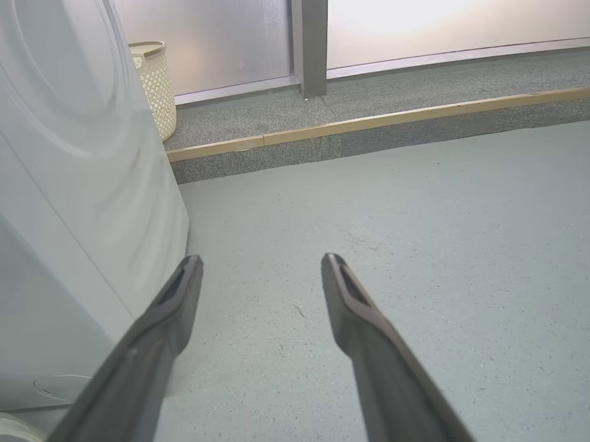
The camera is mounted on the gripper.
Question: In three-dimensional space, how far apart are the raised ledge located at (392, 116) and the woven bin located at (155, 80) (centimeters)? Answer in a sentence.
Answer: In the real scene, the raised ledge located at (392, 116) and the woven bin located at (155, 80) are separated by 72.9 centimeters, point to point.

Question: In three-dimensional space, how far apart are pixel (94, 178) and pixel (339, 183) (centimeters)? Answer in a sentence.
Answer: In the real scene, pixel (94, 178) and pixel (339, 183) are separated by 70.3 centimeters, point to point.

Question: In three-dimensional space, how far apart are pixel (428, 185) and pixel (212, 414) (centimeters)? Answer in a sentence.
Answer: In the real scene, pixel (428, 185) and pixel (212, 414) are separated by 79.9 centimeters, point to point.

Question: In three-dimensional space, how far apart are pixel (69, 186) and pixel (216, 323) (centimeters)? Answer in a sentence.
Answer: In the real scene, pixel (69, 186) and pixel (216, 323) are separated by 39.3 centimeters, point to point.

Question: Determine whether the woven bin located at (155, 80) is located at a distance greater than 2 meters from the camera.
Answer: No

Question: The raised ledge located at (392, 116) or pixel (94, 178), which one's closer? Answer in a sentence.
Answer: Pixel (94, 178) and the raised ledge located at (392, 116) differ in depth, and the closer of them is pixel (94, 178).

